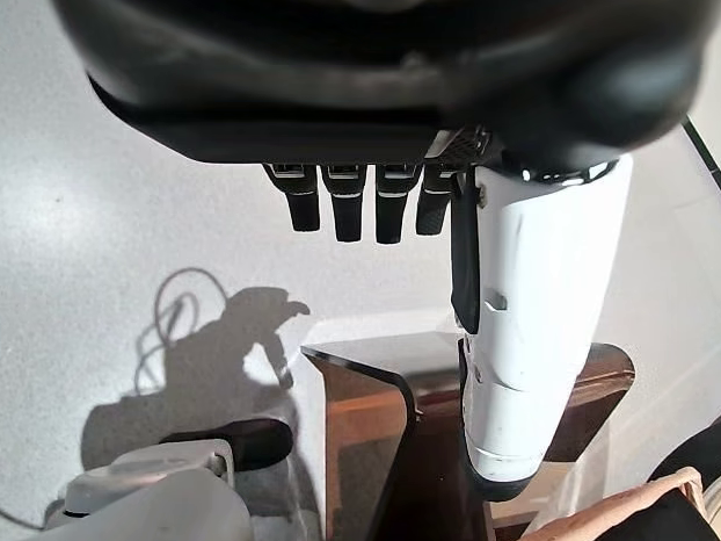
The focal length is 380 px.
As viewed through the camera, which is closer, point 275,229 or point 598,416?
point 598,416

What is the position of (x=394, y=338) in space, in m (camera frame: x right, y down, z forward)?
(0.063, 0.125, 0.686)

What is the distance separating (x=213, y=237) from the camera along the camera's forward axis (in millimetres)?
623

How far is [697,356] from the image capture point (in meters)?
1.003

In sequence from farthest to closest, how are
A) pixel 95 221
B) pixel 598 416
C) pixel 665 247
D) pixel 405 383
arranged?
pixel 665 247 → pixel 95 221 → pixel 598 416 → pixel 405 383

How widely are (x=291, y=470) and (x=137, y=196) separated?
1.575 ft

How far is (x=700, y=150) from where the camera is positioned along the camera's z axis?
136.4cm

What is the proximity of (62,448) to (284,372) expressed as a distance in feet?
0.929

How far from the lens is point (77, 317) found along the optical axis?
20.56 inches

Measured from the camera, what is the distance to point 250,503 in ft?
1.726

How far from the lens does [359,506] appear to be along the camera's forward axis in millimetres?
576

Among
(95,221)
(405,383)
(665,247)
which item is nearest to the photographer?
(405,383)

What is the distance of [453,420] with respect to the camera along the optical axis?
27.9cm

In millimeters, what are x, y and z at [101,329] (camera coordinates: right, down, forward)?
(-356, 80, 528)

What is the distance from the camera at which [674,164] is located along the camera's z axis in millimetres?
1275

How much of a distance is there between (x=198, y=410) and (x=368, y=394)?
258 mm

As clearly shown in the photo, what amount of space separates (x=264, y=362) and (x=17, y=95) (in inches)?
21.80

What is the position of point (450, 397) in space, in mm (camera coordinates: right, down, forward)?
(66, 94, 276)

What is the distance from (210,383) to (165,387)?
5.8cm

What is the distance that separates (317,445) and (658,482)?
428 millimetres

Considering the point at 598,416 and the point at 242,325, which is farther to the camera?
the point at 242,325

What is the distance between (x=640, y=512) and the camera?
0.294m

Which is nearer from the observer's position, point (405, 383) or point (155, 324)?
point (405, 383)
